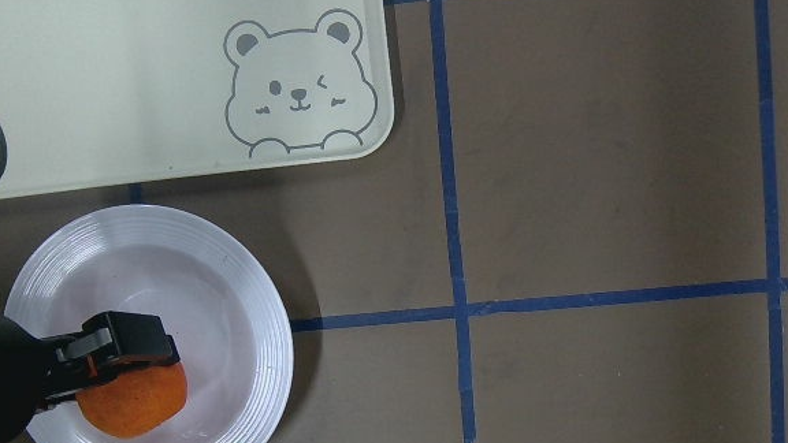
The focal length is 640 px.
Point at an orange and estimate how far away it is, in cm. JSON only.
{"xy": [125, 406], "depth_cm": 41.5}
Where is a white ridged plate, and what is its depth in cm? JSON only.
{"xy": [137, 259], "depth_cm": 47.9}
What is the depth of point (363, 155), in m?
0.477
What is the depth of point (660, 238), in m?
0.482
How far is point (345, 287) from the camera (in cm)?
49.6
